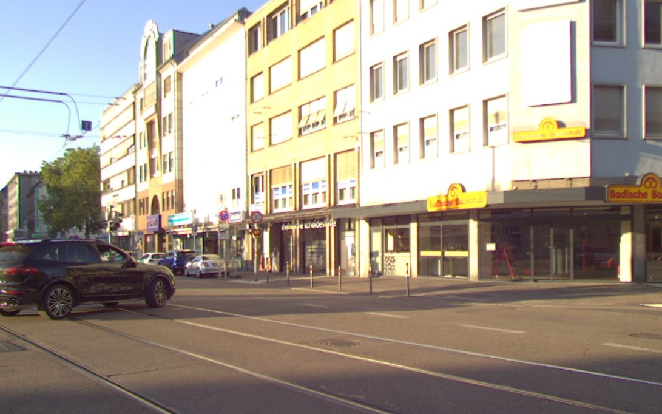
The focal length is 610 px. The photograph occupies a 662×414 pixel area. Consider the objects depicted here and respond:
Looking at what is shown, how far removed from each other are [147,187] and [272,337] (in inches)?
2034

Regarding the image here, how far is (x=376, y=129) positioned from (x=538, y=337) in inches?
758

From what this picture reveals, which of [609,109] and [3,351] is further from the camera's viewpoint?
[609,109]

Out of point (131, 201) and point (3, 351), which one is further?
point (131, 201)

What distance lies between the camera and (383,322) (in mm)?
12199

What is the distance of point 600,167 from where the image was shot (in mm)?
20499

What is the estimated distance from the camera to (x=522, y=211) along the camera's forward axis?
74.1 feet

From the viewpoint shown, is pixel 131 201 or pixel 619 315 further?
pixel 131 201

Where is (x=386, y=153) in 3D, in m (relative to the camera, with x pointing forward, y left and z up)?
(27.55, -2.51, 2.35)

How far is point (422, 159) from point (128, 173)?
47151 mm

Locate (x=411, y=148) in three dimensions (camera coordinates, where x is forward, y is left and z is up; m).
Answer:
(26.08, -3.46, 2.42)

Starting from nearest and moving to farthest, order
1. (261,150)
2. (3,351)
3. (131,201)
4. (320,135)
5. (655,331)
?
(3,351), (655,331), (320,135), (261,150), (131,201)

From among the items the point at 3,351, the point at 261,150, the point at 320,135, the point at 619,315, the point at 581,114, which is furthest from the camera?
the point at 261,150

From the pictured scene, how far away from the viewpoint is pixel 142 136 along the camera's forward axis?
61157 millimetres

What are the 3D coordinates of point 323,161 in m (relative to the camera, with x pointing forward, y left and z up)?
(32.51, 0.38, 2.32)

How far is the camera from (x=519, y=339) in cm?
964

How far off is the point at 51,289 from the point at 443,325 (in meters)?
8.10

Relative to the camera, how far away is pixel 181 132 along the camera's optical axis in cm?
5209

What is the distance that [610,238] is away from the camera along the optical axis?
31.9 m

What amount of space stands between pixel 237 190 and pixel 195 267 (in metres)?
10.6

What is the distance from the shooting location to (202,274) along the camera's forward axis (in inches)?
1329

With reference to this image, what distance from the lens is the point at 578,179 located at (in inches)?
806

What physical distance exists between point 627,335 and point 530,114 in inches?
489
